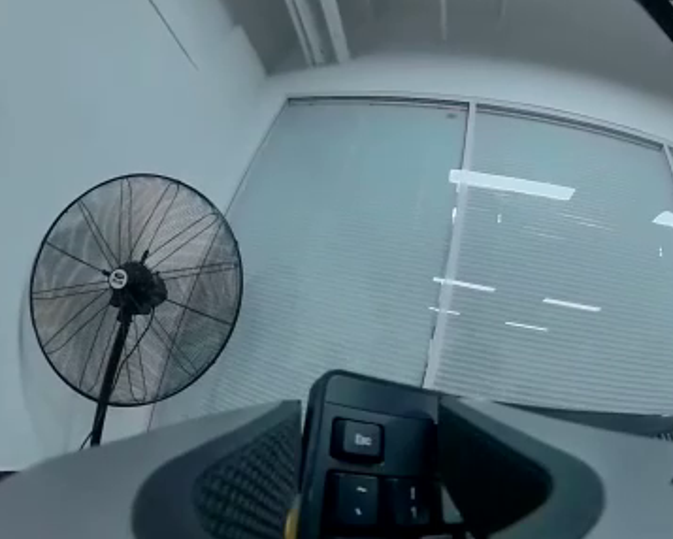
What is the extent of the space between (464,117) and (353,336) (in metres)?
1.068

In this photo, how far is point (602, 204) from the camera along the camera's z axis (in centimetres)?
81.0

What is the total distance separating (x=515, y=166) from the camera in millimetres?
972

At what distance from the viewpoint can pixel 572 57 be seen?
1.054m

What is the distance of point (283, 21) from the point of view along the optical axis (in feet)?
4.757

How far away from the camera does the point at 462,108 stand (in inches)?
44.74

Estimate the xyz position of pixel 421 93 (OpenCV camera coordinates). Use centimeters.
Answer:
(39.1, -85.7, 120.3)

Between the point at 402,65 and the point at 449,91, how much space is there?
34.9 cm

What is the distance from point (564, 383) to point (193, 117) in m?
1.783

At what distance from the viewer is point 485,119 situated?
108.1 cm

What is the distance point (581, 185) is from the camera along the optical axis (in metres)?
0.859

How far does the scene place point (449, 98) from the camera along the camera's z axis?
1.151m

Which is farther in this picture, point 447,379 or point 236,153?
point 236,153

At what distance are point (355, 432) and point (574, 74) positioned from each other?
1.881 meters

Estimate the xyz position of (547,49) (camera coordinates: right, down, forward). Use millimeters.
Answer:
(1161, -1273, 1113)

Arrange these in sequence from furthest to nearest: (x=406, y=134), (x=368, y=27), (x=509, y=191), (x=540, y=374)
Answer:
(x=368, y=27) → (x=406, y=134) → (x=509, y=191) → (x=540, y=374)

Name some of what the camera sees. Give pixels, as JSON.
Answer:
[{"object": "standing fan", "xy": [138, 293]}]

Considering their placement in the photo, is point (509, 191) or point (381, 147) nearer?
point (509, 191)
